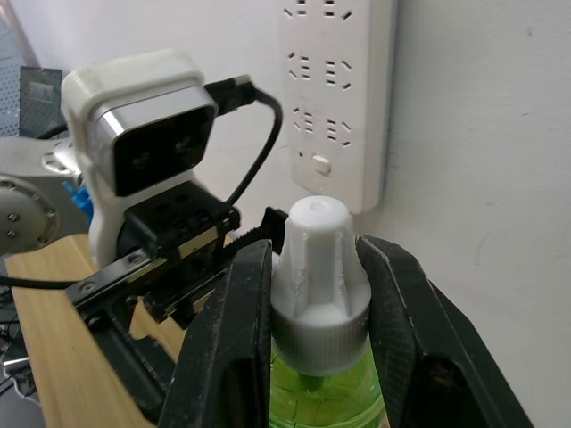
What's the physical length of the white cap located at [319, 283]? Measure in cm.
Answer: The maximum extent of the white cap located at [319, 283] is roughly 4.4 centimeters.
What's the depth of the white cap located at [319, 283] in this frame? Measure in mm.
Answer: The distance from the camera to the white cap located at [319, 283] is 81 millimeters.
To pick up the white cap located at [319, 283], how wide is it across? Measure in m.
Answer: The estimated width of the white cap located at [319, 283] is 0.024 meters.
